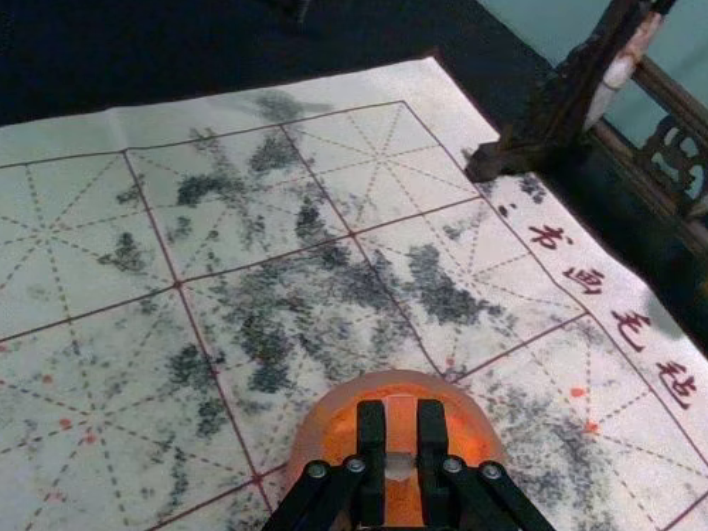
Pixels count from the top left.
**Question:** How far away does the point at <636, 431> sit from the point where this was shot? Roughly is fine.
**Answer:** 27 centimetres

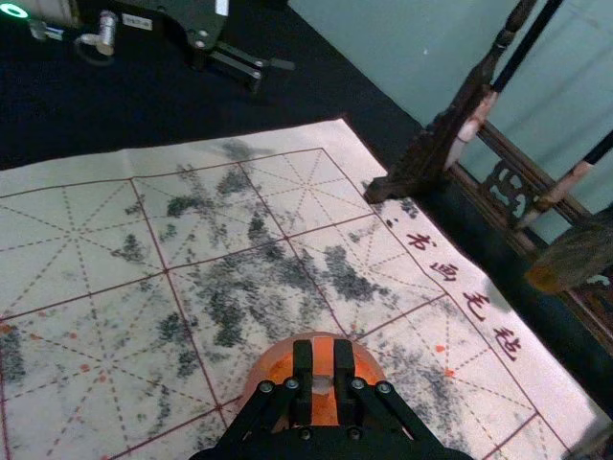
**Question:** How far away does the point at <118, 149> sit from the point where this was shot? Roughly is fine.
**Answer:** 33 centimetres

